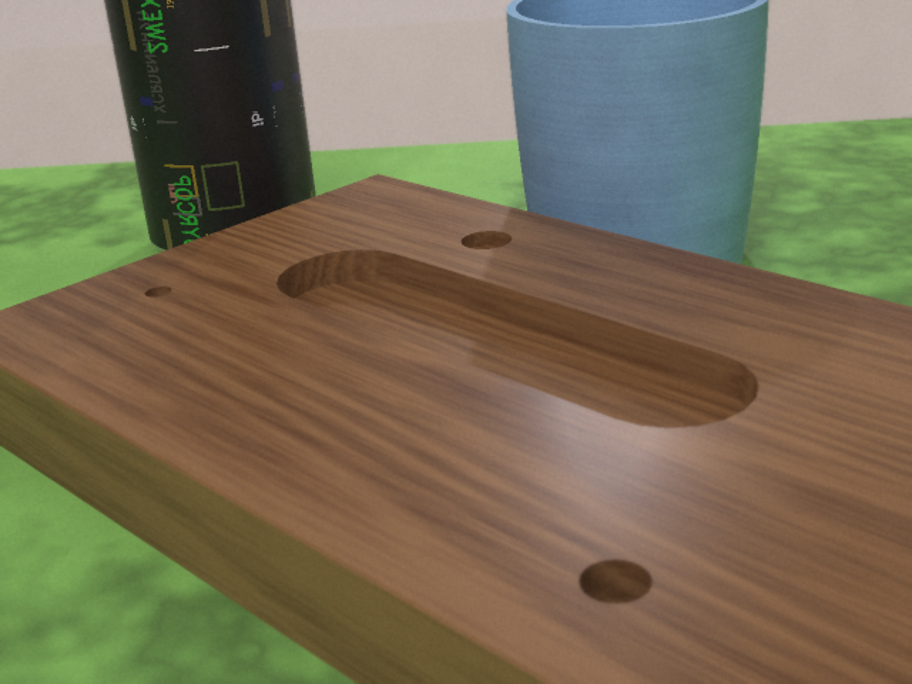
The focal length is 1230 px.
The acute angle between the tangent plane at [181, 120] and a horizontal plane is 90 degrees.
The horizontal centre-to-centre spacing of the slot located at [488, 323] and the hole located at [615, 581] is 9.4 cm.
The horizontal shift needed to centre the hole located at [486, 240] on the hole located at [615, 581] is 14.3 cm.
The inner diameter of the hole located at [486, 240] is 1.3 cm.
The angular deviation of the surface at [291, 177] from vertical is 0 degrees.
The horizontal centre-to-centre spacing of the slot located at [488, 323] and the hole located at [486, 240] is 5.0 cm.
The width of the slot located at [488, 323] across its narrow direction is 3.3 cm.
